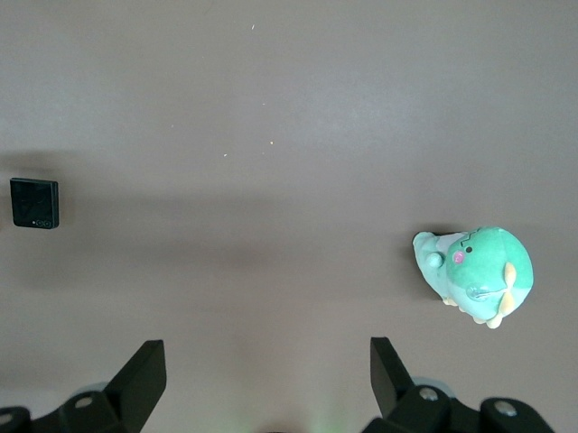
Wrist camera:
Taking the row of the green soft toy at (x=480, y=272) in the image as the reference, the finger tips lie below it.
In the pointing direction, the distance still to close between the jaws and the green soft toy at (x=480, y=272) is 268 mm.
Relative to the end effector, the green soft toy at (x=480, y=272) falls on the right.
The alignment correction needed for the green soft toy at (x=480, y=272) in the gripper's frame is 252 mm to the right and 41 mm down.
